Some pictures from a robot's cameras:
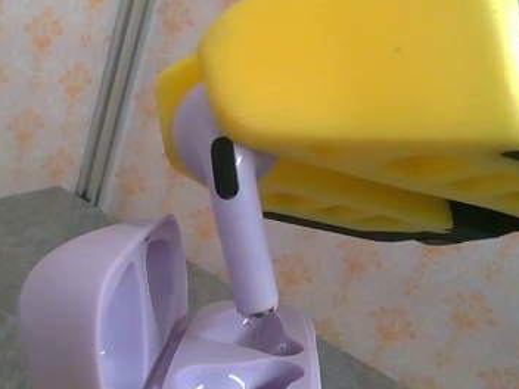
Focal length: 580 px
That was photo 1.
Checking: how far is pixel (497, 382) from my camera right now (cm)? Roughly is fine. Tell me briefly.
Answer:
Pixel (497, 382) is at a depth of 67 cm.
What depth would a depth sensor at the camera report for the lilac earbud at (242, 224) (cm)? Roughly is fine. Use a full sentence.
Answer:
The lilac earbud at (242, 224) appears at a camera distance of 8 cm.
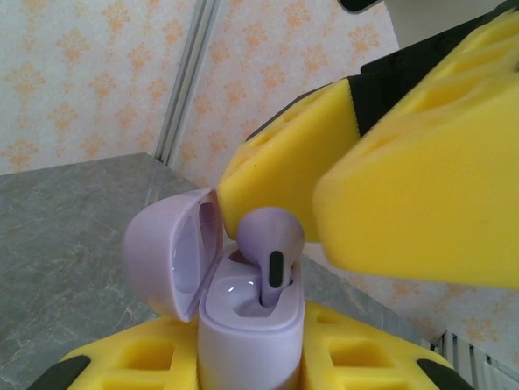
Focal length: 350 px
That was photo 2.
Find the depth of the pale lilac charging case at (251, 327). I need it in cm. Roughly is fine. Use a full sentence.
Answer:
Along the camera's viewing axis, the pale lilac charging case at (251, 327) is 6 cm out.
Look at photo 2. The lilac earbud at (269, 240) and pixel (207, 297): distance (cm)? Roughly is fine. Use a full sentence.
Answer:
The distance of the lilac earbud at (269, 240) from pixel (207, 297) is about 2 cm.
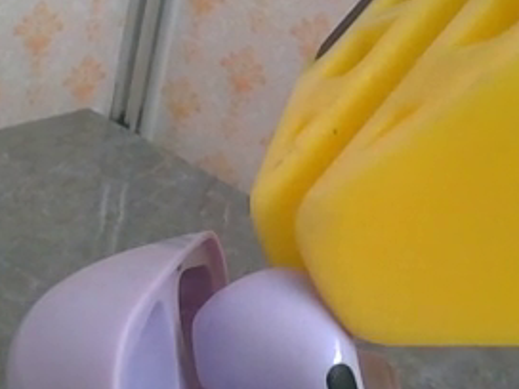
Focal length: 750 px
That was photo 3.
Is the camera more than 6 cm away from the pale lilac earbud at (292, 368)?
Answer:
yes
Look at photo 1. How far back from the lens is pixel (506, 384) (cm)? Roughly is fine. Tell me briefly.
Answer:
Measured from the camera, pixel (506, 384) is 66 cm away.
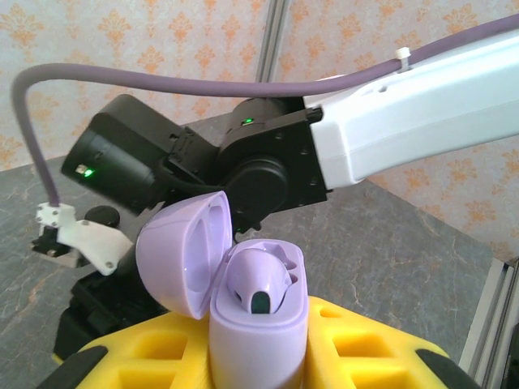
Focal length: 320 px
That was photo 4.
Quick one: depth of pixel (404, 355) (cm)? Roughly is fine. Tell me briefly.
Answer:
The picture puts pixel (404, 355) at a depth of 6 cm.
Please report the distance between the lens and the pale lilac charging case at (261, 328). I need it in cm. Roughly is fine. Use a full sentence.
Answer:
The depth at the pale lilac charging case at (261, 328) is 6 cm.
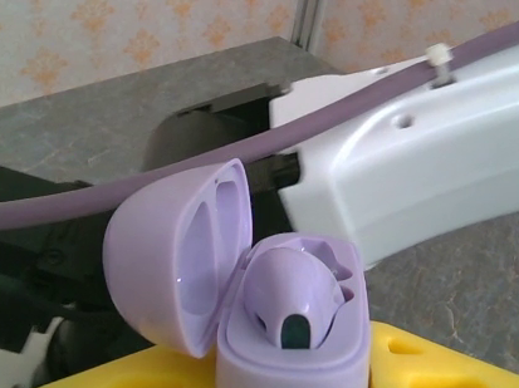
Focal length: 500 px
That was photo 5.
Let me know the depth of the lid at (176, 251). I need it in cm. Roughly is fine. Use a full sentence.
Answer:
The lid at (176, 251) appears at a camera distance of 6 cm.
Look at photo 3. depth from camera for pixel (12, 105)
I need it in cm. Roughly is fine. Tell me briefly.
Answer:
Pixel (12, 105) has a depth from the camera of 76 cm.
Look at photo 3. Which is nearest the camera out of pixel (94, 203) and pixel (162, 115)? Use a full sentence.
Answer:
From the camera's viewpoint, the closer of pixel (94, 203) and pixel (162, 115) is pixel (94, 203).
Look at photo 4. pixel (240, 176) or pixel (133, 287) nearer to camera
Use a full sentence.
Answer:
Between pixel (133, 287) and pixel (240, 176), the nearer to the camera turns out to be pixel (240, 176).
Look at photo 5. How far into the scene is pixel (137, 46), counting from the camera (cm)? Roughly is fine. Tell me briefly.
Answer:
Along the camera's viewing axis, pixel (137, 46) is 73 cm out.
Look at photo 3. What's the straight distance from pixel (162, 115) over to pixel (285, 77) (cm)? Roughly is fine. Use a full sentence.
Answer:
In the real scene, pixel (162, 115) and pixel (285, 77) are separated by 18 cm, point to point.
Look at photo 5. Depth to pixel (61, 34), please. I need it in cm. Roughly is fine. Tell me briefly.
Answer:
Pixel (61, 34) sits 64 cm from the camera.
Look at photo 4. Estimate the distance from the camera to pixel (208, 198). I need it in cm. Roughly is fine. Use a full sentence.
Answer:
The estimated depth of pixel (208, 198) from the camera is 8 cm.
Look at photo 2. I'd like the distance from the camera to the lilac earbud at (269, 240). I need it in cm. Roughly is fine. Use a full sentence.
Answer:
Along the camera's viewing axis, the lilac earbud at (269, 240) is 8 cm out.
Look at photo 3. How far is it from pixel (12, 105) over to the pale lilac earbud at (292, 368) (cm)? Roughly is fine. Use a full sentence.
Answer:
The Euclidean distance from pixel (12, 105) to the pale lilac earbud at (292, 368) measures 74 cm.
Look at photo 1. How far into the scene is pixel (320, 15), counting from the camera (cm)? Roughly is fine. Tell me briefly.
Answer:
In camera coordinates, pixel (320, 15) has a depth of 7 cm.
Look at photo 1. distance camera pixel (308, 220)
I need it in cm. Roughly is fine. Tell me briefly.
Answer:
Along the camera's viewing axis, pixel (308, 220) is 12 cm out.
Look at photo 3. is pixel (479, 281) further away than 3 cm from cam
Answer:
yes
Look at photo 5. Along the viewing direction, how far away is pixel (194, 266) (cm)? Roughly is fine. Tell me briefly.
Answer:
Along the camera's viewing axis, pixel (194, 266) is 7 cm out.
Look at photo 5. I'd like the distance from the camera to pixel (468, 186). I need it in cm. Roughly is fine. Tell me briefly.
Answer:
The z-distance from the camera to pixel (468, 186) is 16 cm.
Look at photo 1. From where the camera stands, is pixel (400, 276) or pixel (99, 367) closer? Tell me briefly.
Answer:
Depth-wise, of pixel (400, 276) and pixel (99, 367), the nearer is pixel (99, 367).
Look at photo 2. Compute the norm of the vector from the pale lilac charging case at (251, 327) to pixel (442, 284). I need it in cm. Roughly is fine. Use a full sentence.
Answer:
distance from the pale lilac charging case at (251, 327) to pixel (442, 284) is roughly 69 cm
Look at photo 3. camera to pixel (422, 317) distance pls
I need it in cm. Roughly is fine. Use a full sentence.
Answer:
From the look of it, pixel (422, 317) is 7 cm from the camera.
